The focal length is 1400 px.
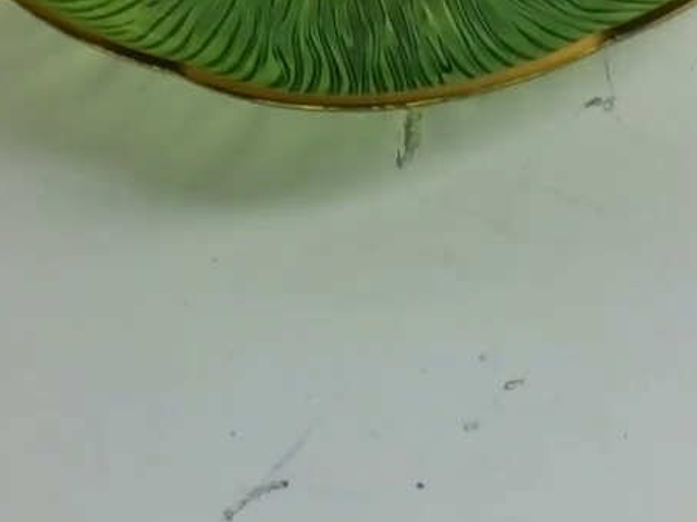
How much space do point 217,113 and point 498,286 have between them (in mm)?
87

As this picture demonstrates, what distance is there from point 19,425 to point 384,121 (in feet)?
0.38

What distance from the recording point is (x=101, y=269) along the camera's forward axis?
352 millimetres

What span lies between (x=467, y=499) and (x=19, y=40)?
0.570 ft

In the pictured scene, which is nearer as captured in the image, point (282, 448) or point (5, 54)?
point (282, 448)

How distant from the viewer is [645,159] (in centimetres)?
32.8

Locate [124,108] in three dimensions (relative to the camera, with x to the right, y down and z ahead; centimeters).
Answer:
(-5.6, -3.8, 36.7)

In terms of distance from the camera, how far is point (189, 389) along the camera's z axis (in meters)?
0.33

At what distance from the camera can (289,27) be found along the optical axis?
0.35 metres

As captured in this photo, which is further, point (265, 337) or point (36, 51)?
point (36, 51)

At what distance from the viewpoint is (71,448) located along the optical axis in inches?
13.23

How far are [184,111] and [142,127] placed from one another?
0.037 ft

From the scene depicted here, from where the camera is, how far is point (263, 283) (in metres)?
0.34

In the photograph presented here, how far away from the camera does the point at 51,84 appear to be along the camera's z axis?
375 mm

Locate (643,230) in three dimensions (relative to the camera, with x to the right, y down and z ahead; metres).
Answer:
(0.068, -0.007, 0.322)

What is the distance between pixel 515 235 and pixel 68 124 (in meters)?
0.12

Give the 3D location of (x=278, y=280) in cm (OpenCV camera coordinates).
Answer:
(-1.7, 0.5, 34.0)

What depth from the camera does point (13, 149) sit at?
37.1 centimetres

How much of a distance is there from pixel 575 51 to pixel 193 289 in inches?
4.34

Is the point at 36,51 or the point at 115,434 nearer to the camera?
the point at 115,434

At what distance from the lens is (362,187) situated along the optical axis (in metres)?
0.34
